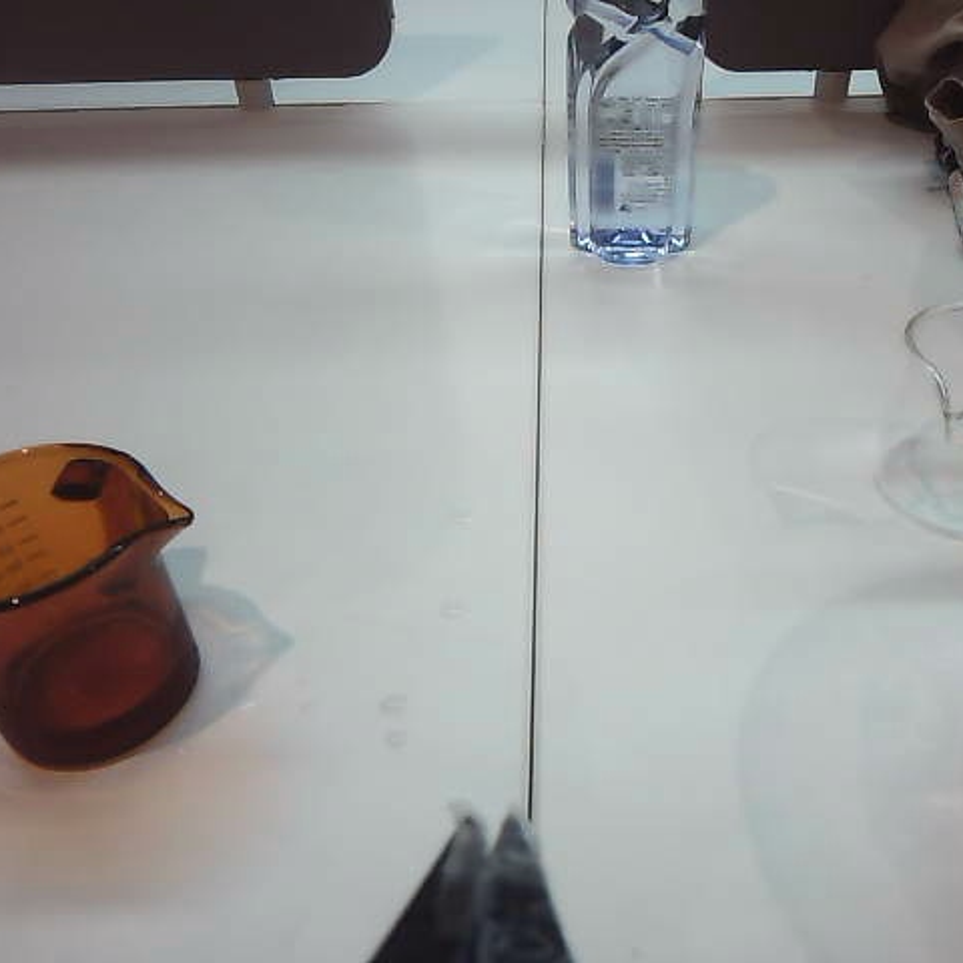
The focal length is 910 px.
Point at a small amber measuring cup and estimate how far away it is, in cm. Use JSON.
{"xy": [53, 606], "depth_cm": 19.5}
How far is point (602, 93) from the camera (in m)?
0.407
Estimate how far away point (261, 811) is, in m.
0.220
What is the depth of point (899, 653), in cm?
25.6
